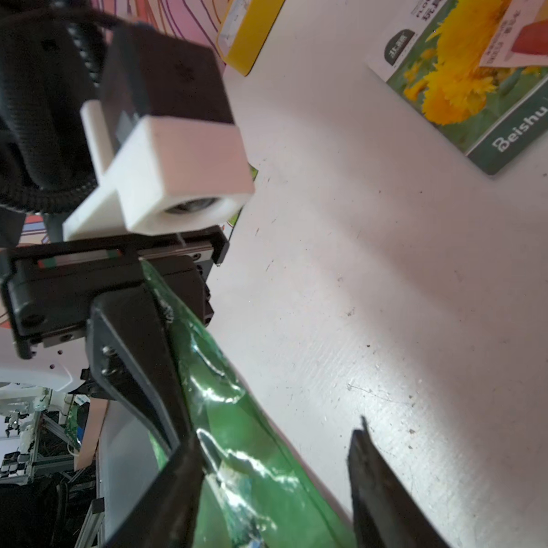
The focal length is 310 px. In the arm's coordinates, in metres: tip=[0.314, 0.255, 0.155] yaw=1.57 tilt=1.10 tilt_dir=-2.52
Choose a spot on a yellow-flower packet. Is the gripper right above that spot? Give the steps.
Yellow-flower packet: pixel (466, 90)
Going straight down, the gripper lands at: (463, 423)
Gap right in the image ≈ 0.043 m
Gap up in the image ≈ 0.204 m
Image right, in the arm's axes = (cos(yaw), sin(yaw)) = (cos(1.57), sin(1.57)) = (0.001, 1.000)
Image up, in the arm's axes = (-sin(yaw), cos(yaw)) = (-1.000, 0.001)
Move = gap right × image right + gap up × image up = 0.043 × (0.001, 1.000) + 0.204 × (-1.000, 0.001) = (-0.204, 0.043) m
Target = tip + move = (0.314, 0.255) + (-0.204, 0.043) = (0.110, 0.298) m
Distance to move = √((-0.204)² + 0.043²) = 0.208 m
Lined up (within 0.02 m)? 0.208 ≥ 0.02, so no
